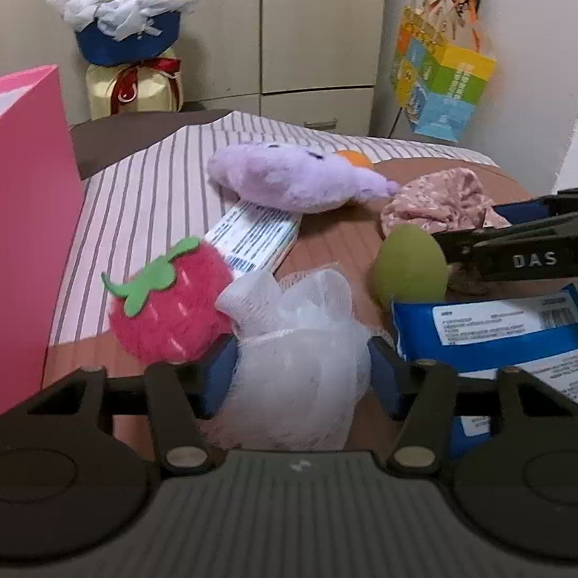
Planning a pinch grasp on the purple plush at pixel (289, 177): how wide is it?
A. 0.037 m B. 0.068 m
A.
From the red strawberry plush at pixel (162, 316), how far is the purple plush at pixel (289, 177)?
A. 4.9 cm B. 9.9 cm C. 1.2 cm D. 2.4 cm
B.
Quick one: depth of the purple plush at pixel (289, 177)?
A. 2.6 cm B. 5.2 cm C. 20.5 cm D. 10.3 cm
C.
